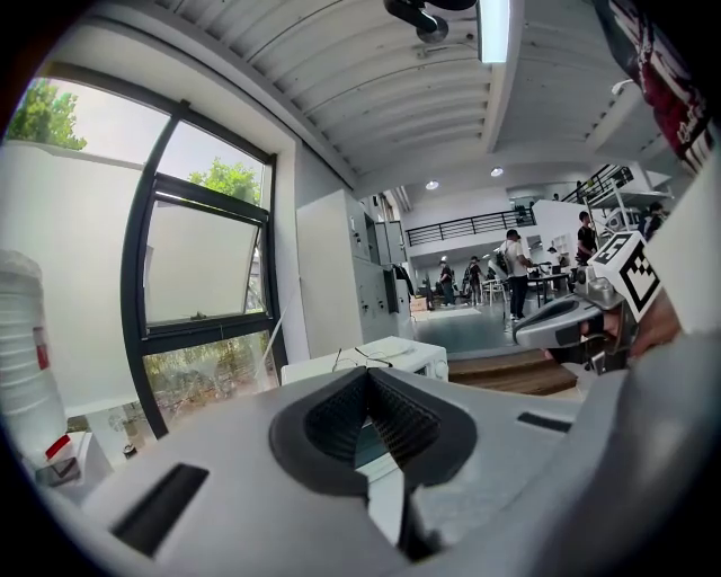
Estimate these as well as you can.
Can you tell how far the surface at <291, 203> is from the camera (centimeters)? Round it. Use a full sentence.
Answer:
The estimated depth of the surface at <291, 203> from the camera is 117 cm.
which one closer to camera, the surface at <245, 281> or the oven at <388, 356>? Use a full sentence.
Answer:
Of the surface at <245, 281> and the oven at <388, 356>, the shallower in depth is the oven at <388, 356>.
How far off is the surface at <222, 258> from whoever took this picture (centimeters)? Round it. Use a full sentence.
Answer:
The z-distance from the camera to the surface at <222, 258> is 101 cm.
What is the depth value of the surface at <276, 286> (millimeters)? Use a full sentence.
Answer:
The estimated depth of the surface at <276, 286> from the camera is 1207 mm.
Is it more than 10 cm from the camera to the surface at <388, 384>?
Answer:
no
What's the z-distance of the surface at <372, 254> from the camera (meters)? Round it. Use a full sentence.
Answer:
The camera is separated from the surface at <372, 254> by 1.48 m.
